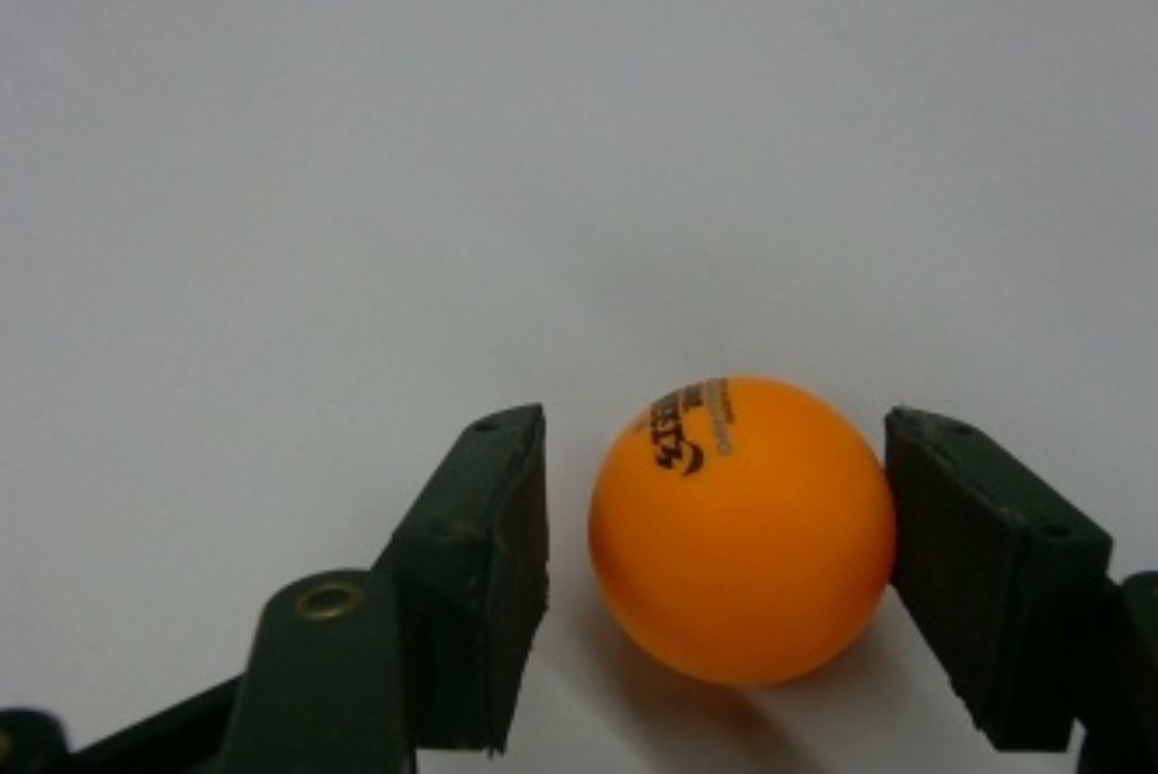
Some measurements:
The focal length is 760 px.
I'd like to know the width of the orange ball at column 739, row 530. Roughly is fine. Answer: Maybe 3 cm.
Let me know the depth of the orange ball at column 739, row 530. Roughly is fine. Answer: The orange ball at column 739, row 530 sits about 8 cm away.
